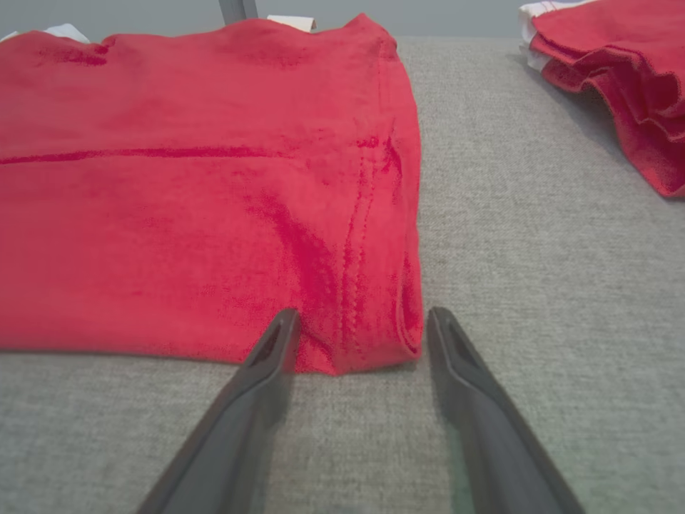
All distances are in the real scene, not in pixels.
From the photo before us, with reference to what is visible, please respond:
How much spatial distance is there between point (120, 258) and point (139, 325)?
1.10 inches

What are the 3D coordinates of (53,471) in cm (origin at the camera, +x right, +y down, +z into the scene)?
(-6.6, 4.9, 7.7)

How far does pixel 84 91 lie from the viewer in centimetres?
19.7

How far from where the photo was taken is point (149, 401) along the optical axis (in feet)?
0.282

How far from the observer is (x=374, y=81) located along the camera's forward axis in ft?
0.605

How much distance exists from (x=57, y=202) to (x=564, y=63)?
229 millimetres

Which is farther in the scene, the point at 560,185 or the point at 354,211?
the point at 560,185

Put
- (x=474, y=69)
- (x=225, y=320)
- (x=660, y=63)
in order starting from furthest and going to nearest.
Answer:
(x=474, y=69) → (x=660, y=63) → (x=225, y=320)

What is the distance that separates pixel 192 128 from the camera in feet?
0.516

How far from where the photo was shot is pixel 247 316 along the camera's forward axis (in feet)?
0.334

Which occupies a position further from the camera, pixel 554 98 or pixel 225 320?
pixel 554 98

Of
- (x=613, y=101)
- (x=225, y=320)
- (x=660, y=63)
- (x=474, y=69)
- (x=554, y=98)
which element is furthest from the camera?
(x=474, y=69)

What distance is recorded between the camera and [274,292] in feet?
0.345

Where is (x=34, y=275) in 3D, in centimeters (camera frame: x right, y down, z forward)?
(-9.8, 0.6, 11.3)

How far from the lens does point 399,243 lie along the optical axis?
0.104 metres

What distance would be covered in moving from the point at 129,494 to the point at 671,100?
0.206 meters

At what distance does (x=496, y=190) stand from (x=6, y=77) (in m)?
0.274

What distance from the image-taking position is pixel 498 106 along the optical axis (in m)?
0.179

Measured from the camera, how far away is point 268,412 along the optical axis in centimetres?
7.6

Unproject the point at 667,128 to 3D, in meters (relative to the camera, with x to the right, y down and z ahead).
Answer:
(0.124, -0.050, 0.130)

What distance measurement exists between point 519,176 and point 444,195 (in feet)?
0.111

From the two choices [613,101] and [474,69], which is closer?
[613,101]

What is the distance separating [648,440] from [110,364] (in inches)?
5.38
